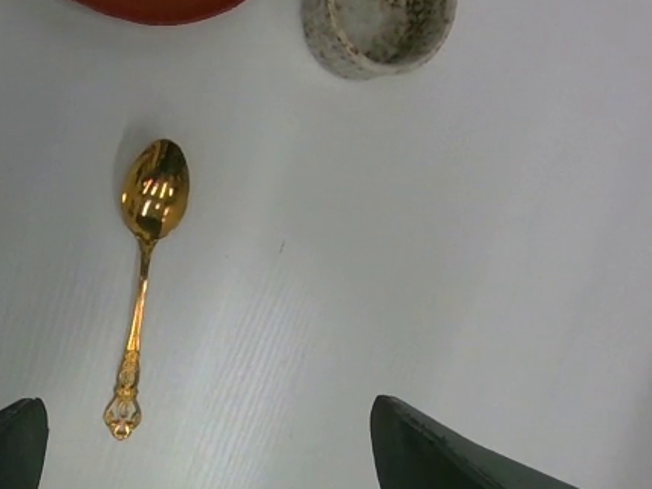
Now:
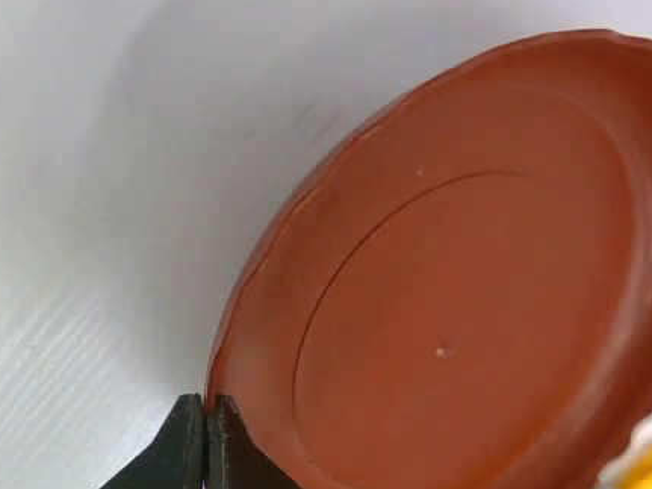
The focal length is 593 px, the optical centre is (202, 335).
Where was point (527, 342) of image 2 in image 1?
out of view
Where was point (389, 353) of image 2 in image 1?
out of view
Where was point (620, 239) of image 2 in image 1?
out of view
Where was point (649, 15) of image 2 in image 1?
out of view
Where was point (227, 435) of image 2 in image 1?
on the gripper
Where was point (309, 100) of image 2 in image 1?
out of view
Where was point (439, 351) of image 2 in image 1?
out of view
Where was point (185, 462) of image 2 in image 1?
on the gripper
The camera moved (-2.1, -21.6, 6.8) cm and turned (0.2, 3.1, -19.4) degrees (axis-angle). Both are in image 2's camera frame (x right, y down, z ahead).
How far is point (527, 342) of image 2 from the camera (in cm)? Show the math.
In image 1: out of view, so can't triangulate
Estimated depth ≈ 18.8 cm
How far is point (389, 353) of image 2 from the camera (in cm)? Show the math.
In image 1: out of view, so can't triangulate
Estimated depth ≈ 17.2 cm
